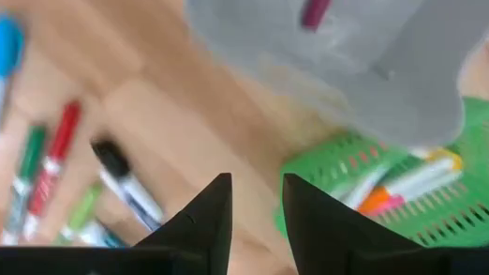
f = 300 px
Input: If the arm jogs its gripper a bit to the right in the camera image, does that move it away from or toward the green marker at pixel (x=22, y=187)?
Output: away from
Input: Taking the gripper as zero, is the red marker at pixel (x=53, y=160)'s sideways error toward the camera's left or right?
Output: left
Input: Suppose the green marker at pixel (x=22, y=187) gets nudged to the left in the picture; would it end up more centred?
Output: no
